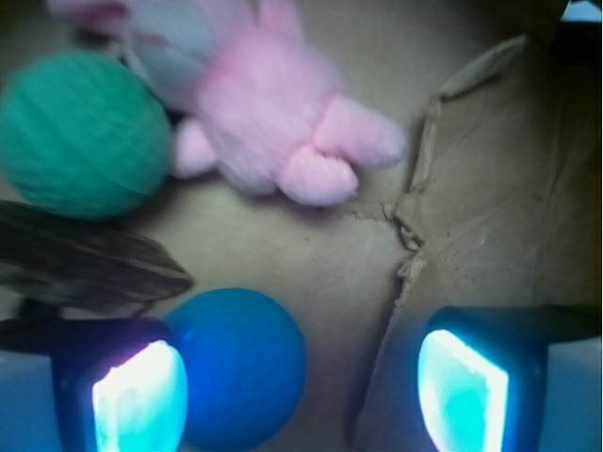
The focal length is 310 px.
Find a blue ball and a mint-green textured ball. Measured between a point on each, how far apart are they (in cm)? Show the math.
Blue ball: pixel (239, 341), depth ≈ 7.1 cm
Mint-green textured ball: pixel (87, 132), depth ≈ 5.9 cm
Offset across the image ≈ 5.3 cm
Depth offset = 7.1 - 5.9 = 1.2 cm
Total distance = sqrt(offset across the image^2 + depth offset^2) = sqrt(5.3^2 + 1.2^2) = 5.4 cm
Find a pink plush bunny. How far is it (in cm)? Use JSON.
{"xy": [273, 121], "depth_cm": 7.2}
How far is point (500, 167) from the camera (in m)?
0.10
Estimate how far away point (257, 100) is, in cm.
7.1
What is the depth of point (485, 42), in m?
0.10
